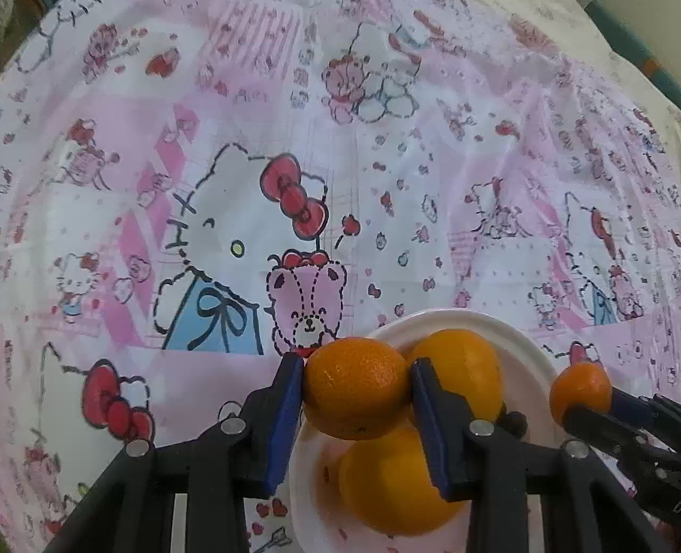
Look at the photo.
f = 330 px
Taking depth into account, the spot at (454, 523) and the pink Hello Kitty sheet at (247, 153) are 27.6 cm apart.
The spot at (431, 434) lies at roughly 7.8 cm from the camera.
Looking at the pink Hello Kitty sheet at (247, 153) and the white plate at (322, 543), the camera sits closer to the white plate.
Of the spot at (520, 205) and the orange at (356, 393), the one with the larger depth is the spot at (520, 205).
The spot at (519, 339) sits 19.4 cm from the camera.
